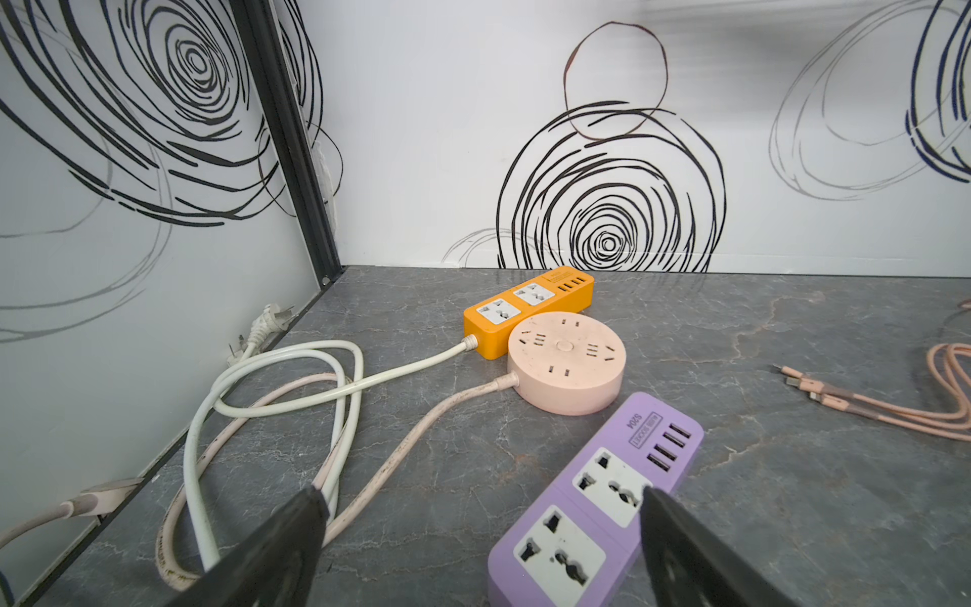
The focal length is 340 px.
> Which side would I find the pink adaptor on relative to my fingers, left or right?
right
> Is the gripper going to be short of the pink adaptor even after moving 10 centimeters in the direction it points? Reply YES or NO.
YES
